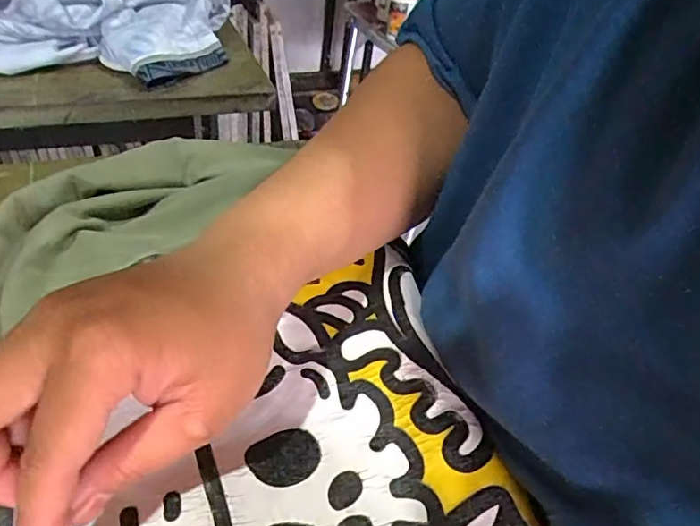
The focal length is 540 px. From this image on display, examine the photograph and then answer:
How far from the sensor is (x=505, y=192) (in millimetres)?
205

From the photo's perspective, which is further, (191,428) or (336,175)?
(336,175)

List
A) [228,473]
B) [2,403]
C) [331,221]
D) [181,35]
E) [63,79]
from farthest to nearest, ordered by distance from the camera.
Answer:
[181,35], [63,79], [331,221], [228,473], [2,403]

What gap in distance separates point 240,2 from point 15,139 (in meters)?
1.58

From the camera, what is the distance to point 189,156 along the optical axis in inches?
13.05

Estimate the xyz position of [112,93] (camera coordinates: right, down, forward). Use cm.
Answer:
(-20.5, -14.6, 45.5)

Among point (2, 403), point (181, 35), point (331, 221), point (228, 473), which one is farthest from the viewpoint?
point (181, 35)

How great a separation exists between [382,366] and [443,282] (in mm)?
50

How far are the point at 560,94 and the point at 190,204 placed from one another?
214 millimetres

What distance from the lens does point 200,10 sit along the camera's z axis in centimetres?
54.2

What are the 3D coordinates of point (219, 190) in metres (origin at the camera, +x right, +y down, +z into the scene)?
(-0.080, -0.044, 0.325)

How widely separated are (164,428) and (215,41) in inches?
18.29

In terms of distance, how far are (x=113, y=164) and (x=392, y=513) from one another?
0.792 feet

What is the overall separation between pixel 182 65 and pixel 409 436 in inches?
16.14

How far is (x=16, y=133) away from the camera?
0.44 m

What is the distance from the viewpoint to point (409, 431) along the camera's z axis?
228mm

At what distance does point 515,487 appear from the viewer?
212 mm

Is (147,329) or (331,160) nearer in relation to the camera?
(147,329)

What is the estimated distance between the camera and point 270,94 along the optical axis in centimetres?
50.3

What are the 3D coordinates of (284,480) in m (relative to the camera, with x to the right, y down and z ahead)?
(-0.027, 0.088, 0.215)

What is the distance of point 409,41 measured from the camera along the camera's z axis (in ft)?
1.02

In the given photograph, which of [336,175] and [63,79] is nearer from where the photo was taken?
[336,175]

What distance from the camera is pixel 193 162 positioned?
330 millimetres
